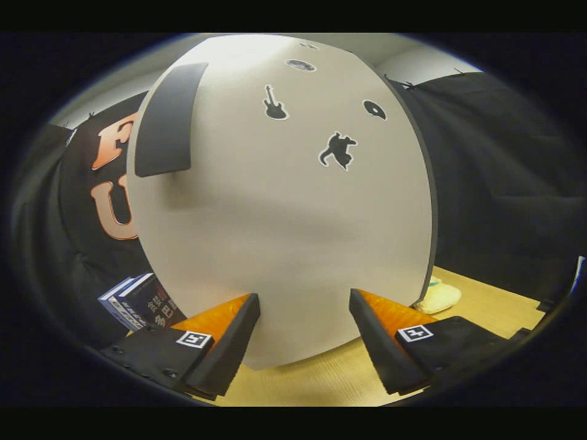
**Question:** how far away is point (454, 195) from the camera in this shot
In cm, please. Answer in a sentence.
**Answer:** The depth of point (454, 195) is 75.9 centimetres.

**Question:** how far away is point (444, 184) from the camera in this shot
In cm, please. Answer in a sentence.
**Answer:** The depth of point (444, 184) is 76.4 centimetres.

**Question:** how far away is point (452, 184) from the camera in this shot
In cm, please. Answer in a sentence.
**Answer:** The depth of point (452, 184) is 75.4 centimetres.

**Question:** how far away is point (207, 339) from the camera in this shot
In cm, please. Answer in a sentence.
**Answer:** The depth of point (207, 339) is 7.4 centimetres.

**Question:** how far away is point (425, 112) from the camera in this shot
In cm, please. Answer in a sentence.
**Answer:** The depth of point (425, 112) is 71.8 centimetres.

